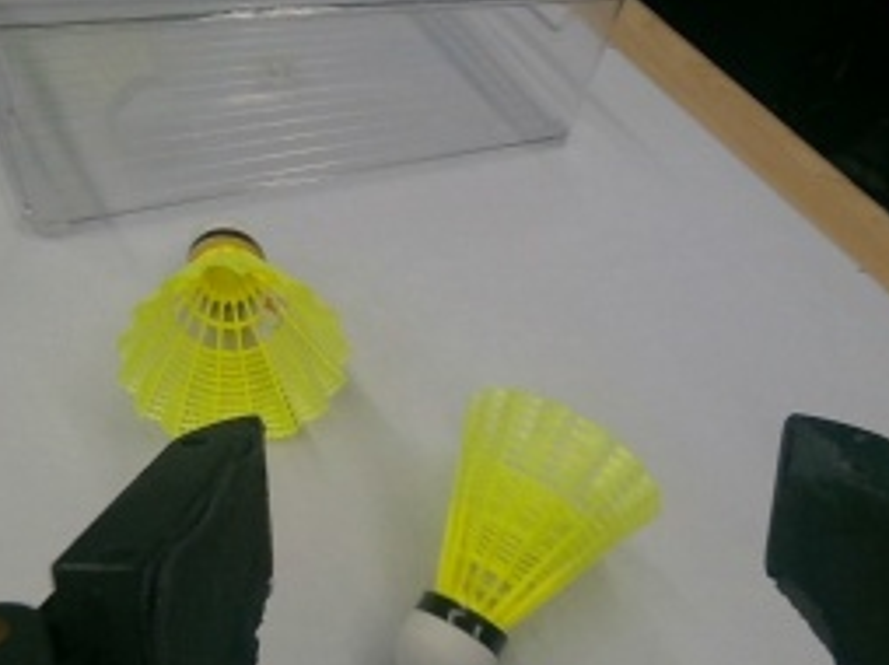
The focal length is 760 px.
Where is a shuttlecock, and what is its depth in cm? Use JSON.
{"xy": [229, 341], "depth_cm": 24.6}
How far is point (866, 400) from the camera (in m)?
0.324
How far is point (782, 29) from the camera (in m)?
1.374
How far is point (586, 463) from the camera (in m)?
0.202
